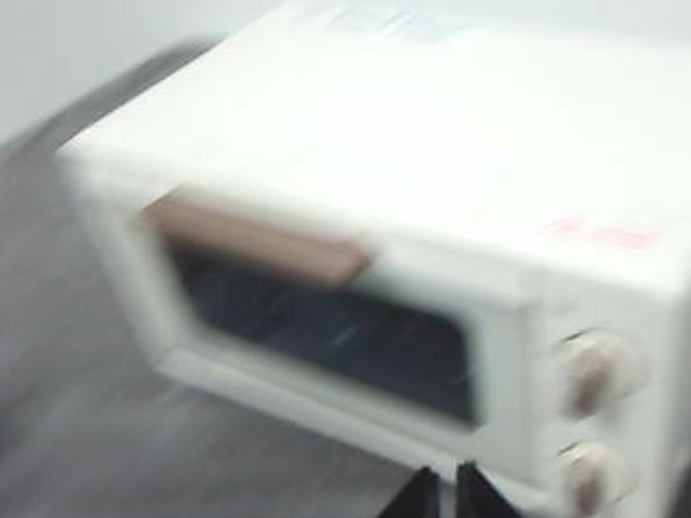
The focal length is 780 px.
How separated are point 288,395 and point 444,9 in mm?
496

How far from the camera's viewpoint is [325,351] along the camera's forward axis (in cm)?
47.1

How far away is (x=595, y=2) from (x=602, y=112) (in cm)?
39.2

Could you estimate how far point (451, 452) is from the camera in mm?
448

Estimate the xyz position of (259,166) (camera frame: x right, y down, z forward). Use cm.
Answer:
(-4.5, -4.8, 42.5)

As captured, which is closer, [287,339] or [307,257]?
[307,257]

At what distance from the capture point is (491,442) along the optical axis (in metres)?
0.415

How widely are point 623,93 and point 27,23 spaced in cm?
114.6

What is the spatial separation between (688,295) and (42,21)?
1.218 meters

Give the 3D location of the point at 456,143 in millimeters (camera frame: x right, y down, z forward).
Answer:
(57, -59, 402)

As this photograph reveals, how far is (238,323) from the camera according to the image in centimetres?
51.8

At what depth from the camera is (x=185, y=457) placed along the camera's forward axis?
0.542 meters

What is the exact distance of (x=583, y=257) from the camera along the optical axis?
31.1cm

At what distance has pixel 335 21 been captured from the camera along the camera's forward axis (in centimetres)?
56.0

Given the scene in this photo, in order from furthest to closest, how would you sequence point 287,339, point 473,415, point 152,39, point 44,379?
point 152,39 > point 44,379 > point 287,339 > point 473,415

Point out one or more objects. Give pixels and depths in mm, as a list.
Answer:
- oven [447,236]: 343 mm

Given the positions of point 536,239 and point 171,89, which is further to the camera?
point 171,89

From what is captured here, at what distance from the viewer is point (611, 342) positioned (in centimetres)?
31.4
